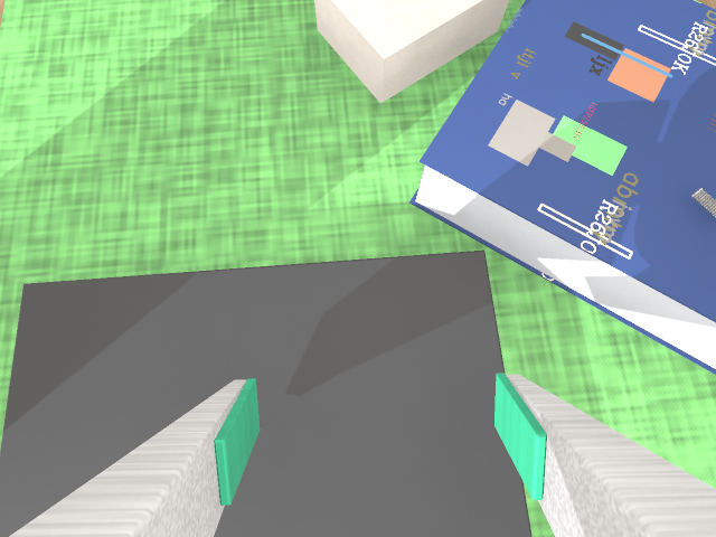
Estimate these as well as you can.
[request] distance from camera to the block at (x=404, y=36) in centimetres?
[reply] From the lens, the block at (x=404, y=36) is about 18.3 cm away.
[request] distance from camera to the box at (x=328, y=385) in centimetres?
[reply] From the lens, the box at (x=328, y=385) is about 14.9 cm away.
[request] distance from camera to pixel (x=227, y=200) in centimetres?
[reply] From the lens, pixel (x=227, y=200) is about 19.4 cm away.
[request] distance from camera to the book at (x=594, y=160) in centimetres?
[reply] From the lens, the book at (x=594, y=160) is about 16.1 cm away.
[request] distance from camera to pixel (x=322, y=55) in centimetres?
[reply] From the lens, pixel (x=322, y=55) is about 21.5 cm away.
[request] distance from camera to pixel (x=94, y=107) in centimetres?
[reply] From the lens, pixel (x=94, y=107) is about 20.7 cm away.
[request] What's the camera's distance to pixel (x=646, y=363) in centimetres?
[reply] From the viewpoint of this photo, pixel (x=646, y=363) is 17.4 cm away.
